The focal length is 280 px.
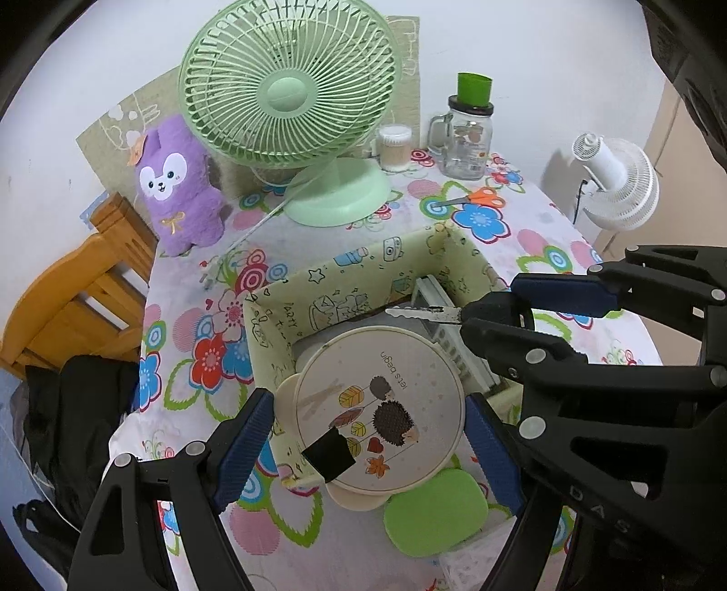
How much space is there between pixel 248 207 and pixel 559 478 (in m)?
0.52

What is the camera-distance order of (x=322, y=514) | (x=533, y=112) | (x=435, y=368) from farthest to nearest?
(x=533, y=112) > (x=322, y=514) > (x=435, y=368)

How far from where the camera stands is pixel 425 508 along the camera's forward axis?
0.20 metres

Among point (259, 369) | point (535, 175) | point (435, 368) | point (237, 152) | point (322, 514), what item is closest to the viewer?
point (435, 368)

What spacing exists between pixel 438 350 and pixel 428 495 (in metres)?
0.17

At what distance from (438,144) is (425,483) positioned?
1.613ft

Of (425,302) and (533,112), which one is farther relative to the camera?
(533,112)

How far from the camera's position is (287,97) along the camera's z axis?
0.591 ft

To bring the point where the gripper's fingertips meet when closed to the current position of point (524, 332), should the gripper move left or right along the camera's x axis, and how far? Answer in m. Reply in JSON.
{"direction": "right", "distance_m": 0.058}

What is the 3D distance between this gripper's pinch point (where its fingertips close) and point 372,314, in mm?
178

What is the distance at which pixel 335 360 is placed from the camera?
0.395 ft

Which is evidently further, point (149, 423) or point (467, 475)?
point (149, 423)

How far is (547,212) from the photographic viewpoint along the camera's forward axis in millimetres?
380

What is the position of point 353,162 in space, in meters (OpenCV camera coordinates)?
(-0.022, -0.270, 0.433)

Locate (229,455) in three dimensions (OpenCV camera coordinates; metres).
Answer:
(-0.043, 0.043, 0.072)

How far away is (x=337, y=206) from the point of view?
0.39 meters

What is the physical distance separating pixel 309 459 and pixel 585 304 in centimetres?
13.8

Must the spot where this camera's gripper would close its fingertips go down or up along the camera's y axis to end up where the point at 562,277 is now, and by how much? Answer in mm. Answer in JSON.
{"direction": "up", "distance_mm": 52}

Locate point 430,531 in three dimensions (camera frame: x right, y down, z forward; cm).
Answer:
(5.8, 19.3, 19.3)

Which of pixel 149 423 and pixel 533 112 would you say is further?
pixel 533 112

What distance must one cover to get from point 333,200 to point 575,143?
64.5 centimetres

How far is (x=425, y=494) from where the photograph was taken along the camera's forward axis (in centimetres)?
21.1

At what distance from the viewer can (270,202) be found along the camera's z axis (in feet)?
1.43

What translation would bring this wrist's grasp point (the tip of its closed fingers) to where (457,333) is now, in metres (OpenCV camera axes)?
(0.080, -0.020, 0.105)

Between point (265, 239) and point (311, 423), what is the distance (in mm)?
347

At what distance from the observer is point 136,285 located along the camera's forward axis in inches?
19.44

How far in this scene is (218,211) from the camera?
14.96 inches
